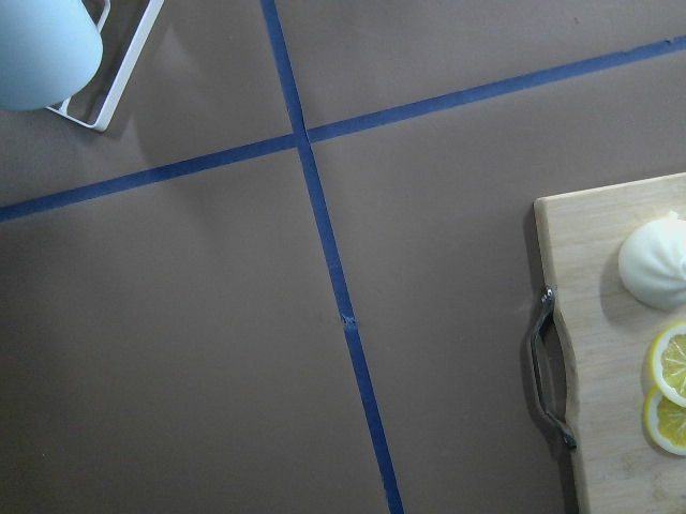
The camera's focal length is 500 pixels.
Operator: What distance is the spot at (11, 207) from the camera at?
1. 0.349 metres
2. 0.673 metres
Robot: 1.
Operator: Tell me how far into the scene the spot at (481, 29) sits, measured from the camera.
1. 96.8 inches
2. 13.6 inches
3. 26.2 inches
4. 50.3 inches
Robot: 2.
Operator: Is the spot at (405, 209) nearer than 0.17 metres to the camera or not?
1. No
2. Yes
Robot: 1.
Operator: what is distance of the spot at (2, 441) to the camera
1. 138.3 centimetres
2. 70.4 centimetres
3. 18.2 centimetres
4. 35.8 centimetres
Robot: 4.
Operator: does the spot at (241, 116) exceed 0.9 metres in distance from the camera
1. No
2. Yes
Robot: 1.
